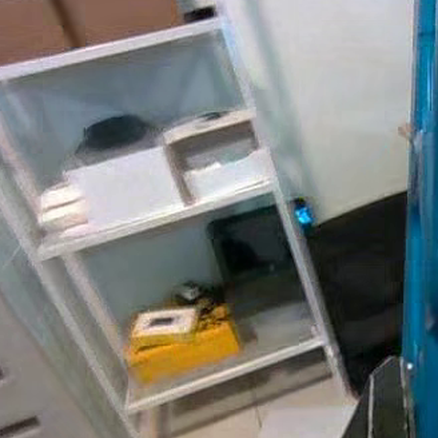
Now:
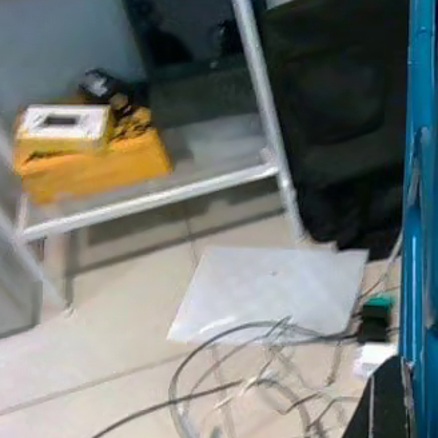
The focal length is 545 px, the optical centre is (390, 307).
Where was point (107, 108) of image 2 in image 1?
[195, 308]
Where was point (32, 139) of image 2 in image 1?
[141, 337]
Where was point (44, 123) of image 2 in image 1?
[150, 324]
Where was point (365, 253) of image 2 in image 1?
hidden
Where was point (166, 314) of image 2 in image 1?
out of view
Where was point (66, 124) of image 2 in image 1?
[165, 323]
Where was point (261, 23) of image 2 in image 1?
[309, 236]
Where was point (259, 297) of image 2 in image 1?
out of view
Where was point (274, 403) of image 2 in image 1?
out of view
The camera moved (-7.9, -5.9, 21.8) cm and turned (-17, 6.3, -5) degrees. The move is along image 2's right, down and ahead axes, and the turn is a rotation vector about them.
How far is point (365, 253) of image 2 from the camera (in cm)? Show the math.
Match in image 1: hidden, so can't triangulate
Estimated depth ≈ 115.2 cm
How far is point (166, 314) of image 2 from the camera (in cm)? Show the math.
Match in image 1: out of view, so can't triangulate
Estimated depth ≈ 108.3 cm
